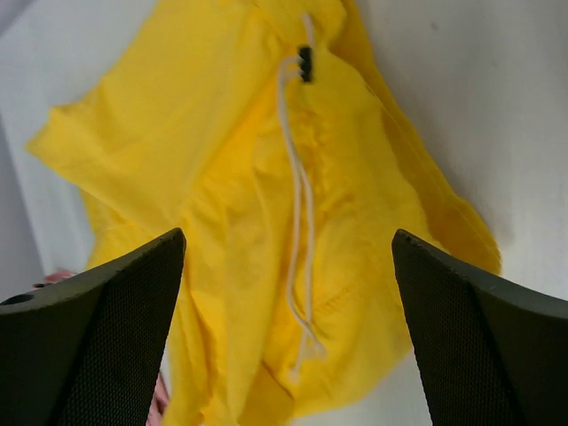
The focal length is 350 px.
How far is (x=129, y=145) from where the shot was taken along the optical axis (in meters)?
0.439

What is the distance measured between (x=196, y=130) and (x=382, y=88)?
0.193 metres

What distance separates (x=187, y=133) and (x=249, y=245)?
0.146 meters

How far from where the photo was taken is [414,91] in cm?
27.7

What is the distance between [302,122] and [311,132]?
11 millimetres

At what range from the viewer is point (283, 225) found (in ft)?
0.989

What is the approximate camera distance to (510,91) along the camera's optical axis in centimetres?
24.4

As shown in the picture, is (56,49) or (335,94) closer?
(335,94)

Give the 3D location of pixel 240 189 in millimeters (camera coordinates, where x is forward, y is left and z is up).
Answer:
(332, 39, 14)

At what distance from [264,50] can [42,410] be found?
0.287m

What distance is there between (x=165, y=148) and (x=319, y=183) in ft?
0.681

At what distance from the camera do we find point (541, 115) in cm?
23.7

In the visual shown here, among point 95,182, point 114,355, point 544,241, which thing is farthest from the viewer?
point 95,182

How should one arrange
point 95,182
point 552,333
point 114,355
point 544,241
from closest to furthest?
point 552,333 → point 114,355 → point 544,241 → point 95,182

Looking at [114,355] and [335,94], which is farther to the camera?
[335,94]

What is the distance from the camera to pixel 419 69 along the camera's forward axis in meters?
0.274

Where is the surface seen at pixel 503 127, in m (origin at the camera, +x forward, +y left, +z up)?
(0.249, -0.155, 0.053)

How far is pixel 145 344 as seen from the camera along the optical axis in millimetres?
101

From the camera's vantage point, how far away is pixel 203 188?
1.189 ft

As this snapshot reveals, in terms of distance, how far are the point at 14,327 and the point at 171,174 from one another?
14.17 inches

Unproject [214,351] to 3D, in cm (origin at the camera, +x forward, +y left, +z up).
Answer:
(37.3, 7.0, -15.4)

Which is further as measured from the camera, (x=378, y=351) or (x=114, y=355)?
(x=378, y=351)

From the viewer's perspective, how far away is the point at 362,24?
290 millimetres
